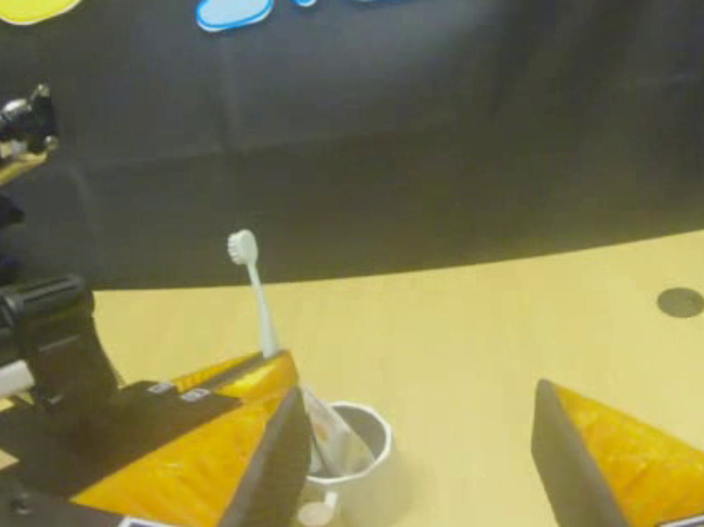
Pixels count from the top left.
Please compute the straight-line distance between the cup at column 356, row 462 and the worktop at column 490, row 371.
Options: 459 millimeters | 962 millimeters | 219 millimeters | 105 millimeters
219 millimeters
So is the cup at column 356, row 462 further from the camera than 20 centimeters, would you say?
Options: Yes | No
Yes
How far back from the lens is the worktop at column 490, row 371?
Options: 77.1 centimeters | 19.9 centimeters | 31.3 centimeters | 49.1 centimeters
49.1 centimeters
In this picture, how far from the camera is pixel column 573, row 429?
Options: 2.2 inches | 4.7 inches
4.7 inches
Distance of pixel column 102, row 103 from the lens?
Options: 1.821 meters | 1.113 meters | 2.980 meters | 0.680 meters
0.680 meters
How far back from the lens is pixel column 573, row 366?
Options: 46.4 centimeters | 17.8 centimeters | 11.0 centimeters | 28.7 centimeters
46.4 centimeters
